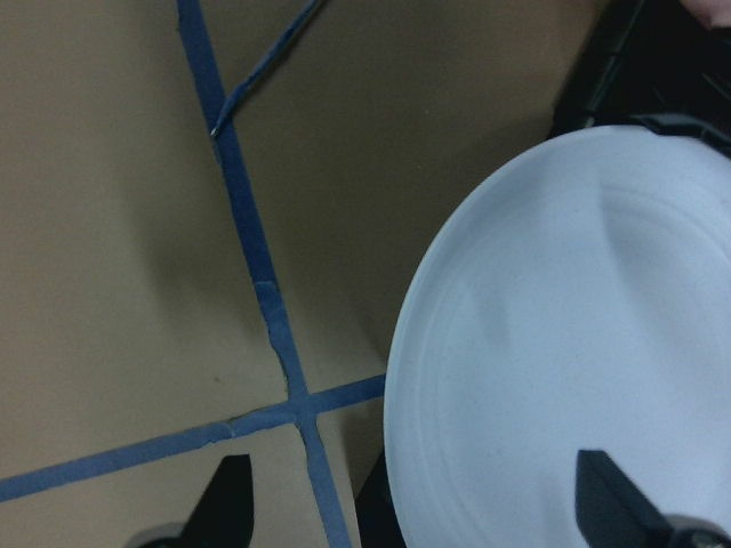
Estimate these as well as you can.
Estimate the distance between the camera and the point at (657, 525).
[1] 17 cm
[2] 11 cm
Answer:
[2] 11 cm
Need to know the nearer one: the point at (315, 333) or the point at (400, 405).
[1] the point at (400, 405)
[2] the point at (315, 333)
Answer:
[1] the point at (400, 405)
distance from the point at (657, 525) to the point at (119, 51)?
[1] 22 cm
[2] 39 cm
Answer:
[1] 22 cm
How far away from the viewer does the point at (230, 404) sit?
[1] 22 cm
[2] 95 cm
[3] 46 cm
[4] 196 cm
Answer:
[1] 22 cm
Give the depth of the point at (289, 49) relative to the camera.
[1] 20 cm
[2] 11 cm
Answer:
[1] 20 cm
Give me the depth of the point at (448, 470).
[1] 20 cm
[2] 44 cm
Answer:
[1] 20 cm
How far from the camera would you say the point at (119, 51) is?
[1] 37 cm
[2] 74 cm
[3] 19 cm
Answer:
[3] 19 cm
How far does the point at (230, 404) sit from the point at (448, 470)?
[1] 9 cm
[2] 4 cm
Answer:
[1] 9 cm
